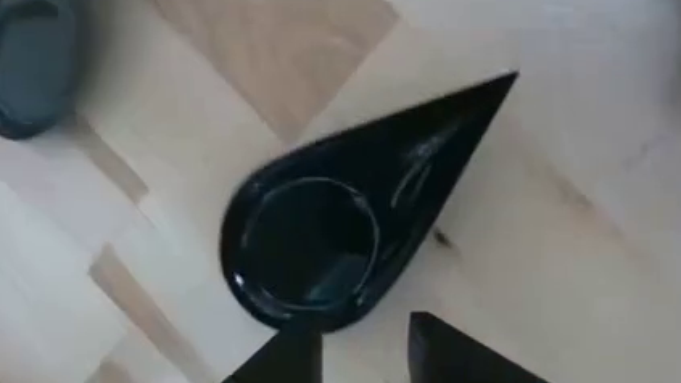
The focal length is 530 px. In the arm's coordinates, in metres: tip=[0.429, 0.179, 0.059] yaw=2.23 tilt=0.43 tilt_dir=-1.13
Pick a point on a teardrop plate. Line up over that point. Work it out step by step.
Teardrop plate: pixel (340, 216)
Where the gripper would land: (418, 268)
Gap right in the picture ~ -0.018 m
Gap up in the picture ~ 0.016 m
Picture right, in the arm's axes = (cos(yaw), sin(yaw)) = (cos(2.23), sin(2.23)) = (-0.612, 0.790)
Picture up, in the arm's axes = (-sin(yaw), cos(yaw)) = (-0.790, -0.612)
Move = gap right * picture right + gap up * picture up = -0.018 * (-0.612, 0.790) + 0.016 * (-0.790, -0.612) = (-0.002, -0.024) m
New position = tip + move = (0.429, 0.179) + (-0.002, -0.024) = (0.427, 0.155) m
Length of the move = sqrt((-0.002)**2 + (-0.024)**2) = 0.024 m
Lined up before moving (within 0.02 m)? 0.024 >= 0.02, so no
